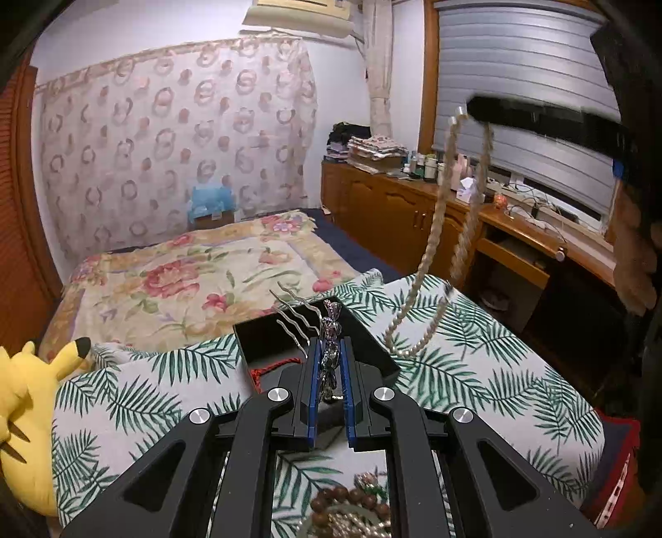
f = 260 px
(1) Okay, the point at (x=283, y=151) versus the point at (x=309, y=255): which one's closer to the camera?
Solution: the point at (x=309, y=255)
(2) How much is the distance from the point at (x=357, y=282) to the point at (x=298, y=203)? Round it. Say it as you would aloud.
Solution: one hundred forty-four centimetres
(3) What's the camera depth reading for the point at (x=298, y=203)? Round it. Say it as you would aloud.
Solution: two hundred twelve centimetres
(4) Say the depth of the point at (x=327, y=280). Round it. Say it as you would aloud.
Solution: ninety-four centimetres
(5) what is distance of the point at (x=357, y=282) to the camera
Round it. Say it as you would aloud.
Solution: ninety centimetres
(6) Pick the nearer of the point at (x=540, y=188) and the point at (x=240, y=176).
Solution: the point at (x=540, y=188)
